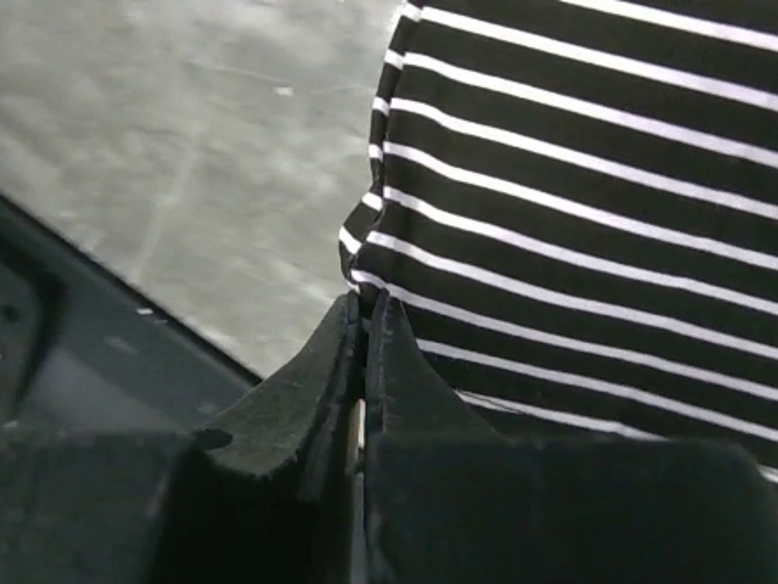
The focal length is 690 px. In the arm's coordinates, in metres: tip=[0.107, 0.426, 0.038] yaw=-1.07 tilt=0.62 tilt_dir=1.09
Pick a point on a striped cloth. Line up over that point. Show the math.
Striped cloth: pixel (646, 217)
Where the gripper would land: (402, 276)
Gap right in the image ≈ 0.052 m
Gap up in the image ≈ 0.020 m
Image right, in the arm's axes = (cos(yaw), sin(yaw)) = (cos(-1.07), sin(-1.07)) = (0.480, -0.877)
Image up, in the arm's axes = (-sin(yaw), cos(yaw)) = (0.877, 0.480)
Move = gap right · image right + gap up · image up = 0.052 · (0.480, -0.877) + 0.020 · (0.877, 0.480) = (0.042, -0.036) m
New position = tip + move = (0.107, 0.426) + (0.042, -0.036) = (0.149, 0.390) m
Length of the move = √(0.042² + (-0.036)²) = 0.055 m
Lined up to begin with (within 0.02 m)? 0.055 ≥ 0.02, so no
